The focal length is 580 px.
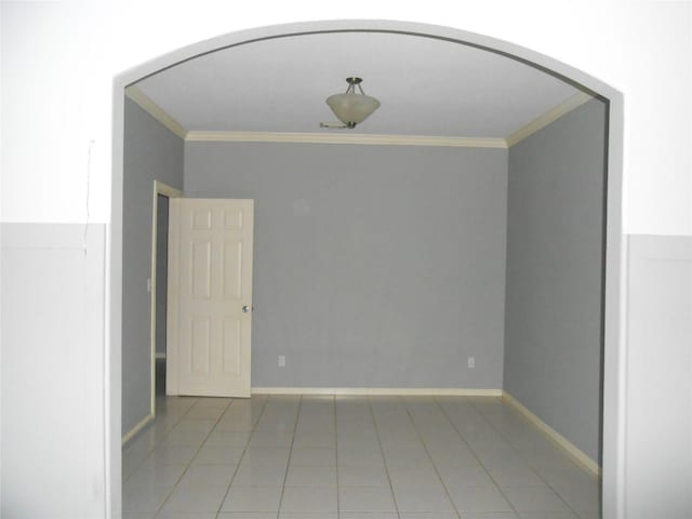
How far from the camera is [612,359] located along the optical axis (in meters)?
2.63

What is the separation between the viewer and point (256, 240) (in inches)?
249

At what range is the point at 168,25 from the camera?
253cm

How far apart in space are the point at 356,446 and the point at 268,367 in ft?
6.38

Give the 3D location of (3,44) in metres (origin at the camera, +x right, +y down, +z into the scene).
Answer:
(-1.48, -0.93, 2.53)

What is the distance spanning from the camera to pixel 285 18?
251cm

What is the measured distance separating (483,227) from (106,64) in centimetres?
467

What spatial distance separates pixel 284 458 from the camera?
430 cm

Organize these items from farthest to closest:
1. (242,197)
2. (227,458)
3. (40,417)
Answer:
(242,197) → (227,458) → (40,417)

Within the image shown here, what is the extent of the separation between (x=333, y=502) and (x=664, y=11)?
10.3 ft

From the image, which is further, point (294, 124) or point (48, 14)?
point (294, 124)

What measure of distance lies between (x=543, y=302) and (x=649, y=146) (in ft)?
9.40

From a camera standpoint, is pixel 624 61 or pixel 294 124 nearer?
pixel 624 61

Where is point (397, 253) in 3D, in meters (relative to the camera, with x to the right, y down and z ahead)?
(0.56, -0.07, 6.37)

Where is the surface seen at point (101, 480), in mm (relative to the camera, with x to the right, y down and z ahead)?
(-1062, 959, 2525)

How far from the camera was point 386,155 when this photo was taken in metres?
6.34

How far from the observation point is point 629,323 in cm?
257

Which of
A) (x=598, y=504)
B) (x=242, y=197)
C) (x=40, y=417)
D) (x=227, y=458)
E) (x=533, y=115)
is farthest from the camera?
(x=242, y=197)

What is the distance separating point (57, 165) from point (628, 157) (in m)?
2.50

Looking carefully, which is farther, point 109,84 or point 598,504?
point 598,504

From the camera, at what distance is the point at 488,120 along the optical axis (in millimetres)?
5527

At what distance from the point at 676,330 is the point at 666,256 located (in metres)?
0.33

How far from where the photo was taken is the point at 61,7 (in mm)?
2529
